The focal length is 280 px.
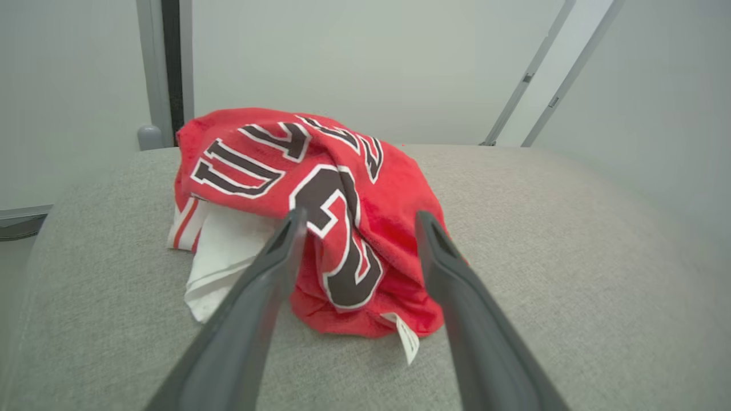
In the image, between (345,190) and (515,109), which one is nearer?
(345,190)

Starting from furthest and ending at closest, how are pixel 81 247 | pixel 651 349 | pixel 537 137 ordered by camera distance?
1. pixel 537 137
2. pixel 651 349
3. pixel 81 247

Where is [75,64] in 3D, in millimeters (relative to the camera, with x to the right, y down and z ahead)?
(-445, -217, 409)

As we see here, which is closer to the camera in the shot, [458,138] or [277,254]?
[277,254]

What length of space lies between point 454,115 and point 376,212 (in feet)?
3.106

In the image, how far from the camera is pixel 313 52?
591mm

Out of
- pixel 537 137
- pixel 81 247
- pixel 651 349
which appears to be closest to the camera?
pixel 81 247

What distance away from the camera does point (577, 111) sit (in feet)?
2.941

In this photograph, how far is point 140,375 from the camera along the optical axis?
0.449 ft

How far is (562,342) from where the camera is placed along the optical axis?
20.6 centimetres

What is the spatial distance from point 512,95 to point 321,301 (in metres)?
1.211

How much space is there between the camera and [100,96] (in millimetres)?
452

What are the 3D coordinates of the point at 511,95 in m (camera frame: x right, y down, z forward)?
(0.590, -0.428, 1.077)

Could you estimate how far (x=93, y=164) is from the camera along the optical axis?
19.98 inches

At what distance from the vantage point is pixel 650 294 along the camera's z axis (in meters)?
0.291

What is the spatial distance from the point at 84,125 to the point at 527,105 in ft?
4.219

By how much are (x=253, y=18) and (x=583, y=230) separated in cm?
62.9

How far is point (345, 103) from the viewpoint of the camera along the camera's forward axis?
715 millimetres

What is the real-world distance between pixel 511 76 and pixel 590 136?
1.116ft

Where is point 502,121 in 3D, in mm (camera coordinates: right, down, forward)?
(587, -346, 1152)

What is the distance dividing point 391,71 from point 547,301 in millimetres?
654

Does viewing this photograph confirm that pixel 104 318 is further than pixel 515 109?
No

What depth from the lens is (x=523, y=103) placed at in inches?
41.95
